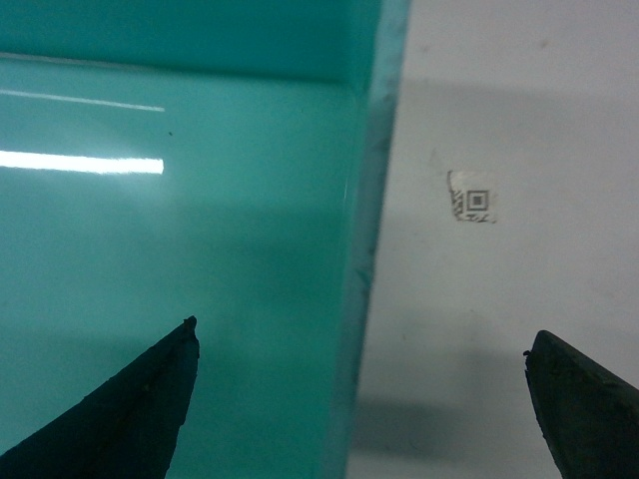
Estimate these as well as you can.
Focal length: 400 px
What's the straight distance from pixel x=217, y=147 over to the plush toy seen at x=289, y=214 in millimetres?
Not in this picture.

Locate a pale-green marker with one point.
No pale-green marker visible.

